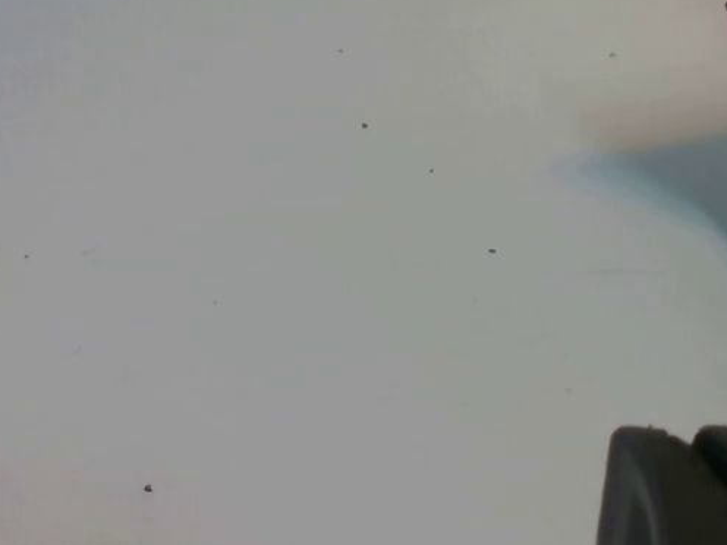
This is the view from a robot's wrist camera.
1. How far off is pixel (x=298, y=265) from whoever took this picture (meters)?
0.377 m
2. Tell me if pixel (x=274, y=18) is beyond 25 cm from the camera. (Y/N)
Y
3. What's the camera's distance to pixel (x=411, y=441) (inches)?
11.5 in
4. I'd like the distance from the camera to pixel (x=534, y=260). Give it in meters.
0.361 m
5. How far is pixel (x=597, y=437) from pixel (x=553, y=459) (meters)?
0.017 m
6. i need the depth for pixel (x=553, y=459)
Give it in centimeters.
28.1 cm
